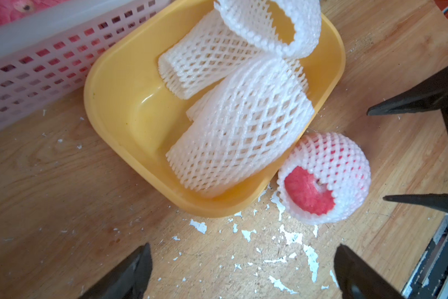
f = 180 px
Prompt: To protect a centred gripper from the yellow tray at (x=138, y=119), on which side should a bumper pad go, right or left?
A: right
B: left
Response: B: left

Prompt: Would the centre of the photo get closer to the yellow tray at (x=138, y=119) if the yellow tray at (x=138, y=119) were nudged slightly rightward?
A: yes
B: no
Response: A: yes

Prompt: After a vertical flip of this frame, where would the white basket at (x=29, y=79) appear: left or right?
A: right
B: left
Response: B: left

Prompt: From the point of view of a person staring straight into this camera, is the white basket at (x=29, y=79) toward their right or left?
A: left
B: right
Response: B: right

